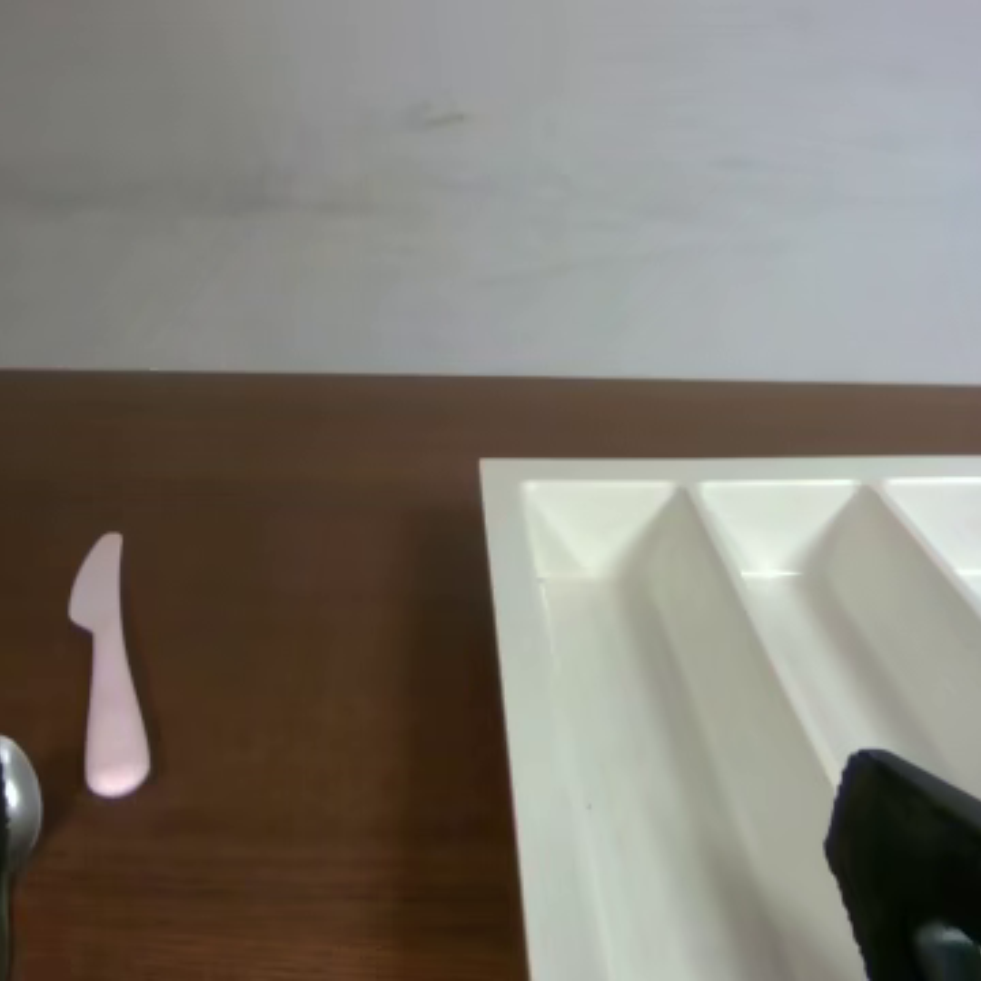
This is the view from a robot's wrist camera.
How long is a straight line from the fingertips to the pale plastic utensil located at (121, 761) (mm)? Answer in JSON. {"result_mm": 244}
